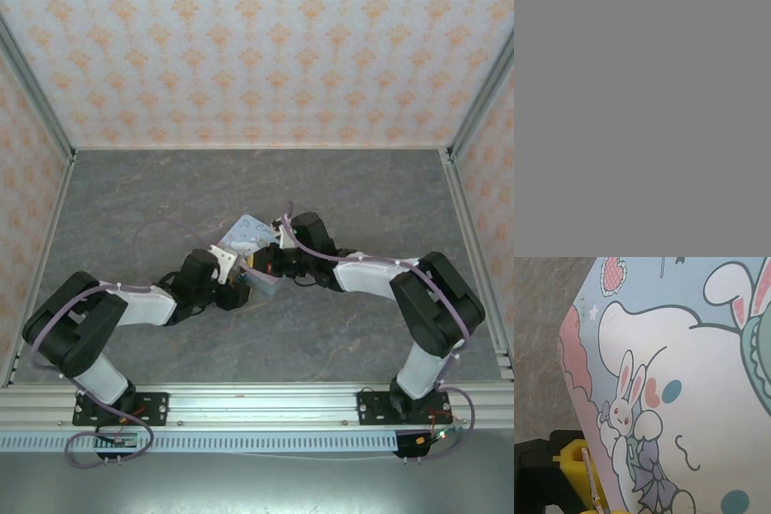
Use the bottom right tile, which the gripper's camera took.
The tin at pixel (735, 420) sits 77 mm from the camera.
Between point (541, 510) and point (608, 472), the nearer to the camera turns out to be point (608, 472).
Point (724, 335) has a depth from the camera of 83 mm.
Point (638, 279) lies at roughly 111 mm from the camera.
